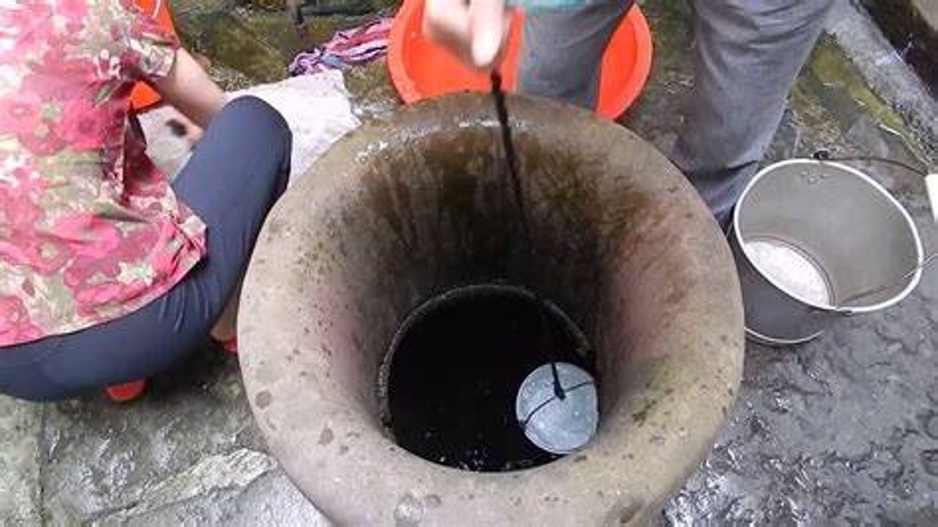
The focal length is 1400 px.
which one closer to camera, the laundry pile at x=345, y=50 or the black rope at x=523, y=222? Answer in a sentence.
The laundry pile at x=345, y=50 and the black rope at x=523, y=222 differ in depth, and the closer of them is the black rope.
Give the depth of the silver metal bucket at x=818, y=248 relative to the camera. Answer in a sentence.
The distance from the camera to the silver metal bucket at x=818, y=248 is 2.5 m.
Determine whether the white cloth at x=295, y=105 is positioned farther from the camera than pixel x=454, y=403.
Yes.
For this image, is pixel x=667, y=377 less than 0.7 m away from the camera?
No.
What's the distance from my viewpoint to pixel x=0, y=197? Tell me briefly.
Pixel x=0, y=197 sits 2.0 m from the camera.
